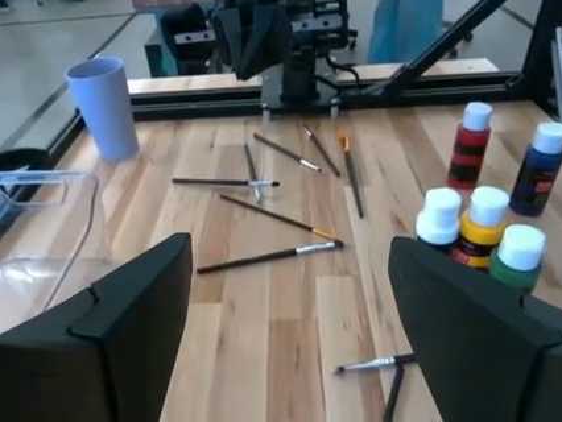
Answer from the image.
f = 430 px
What's the overall length of the paint bottle at (546, 149) in centimetres? Leave out the unit.
10.1
What is the Euclidean distance between the yellow-orange bottle at (482, 219) and the paint bottle at (546, 149) in centimetres? Leave out the unit.
14.1
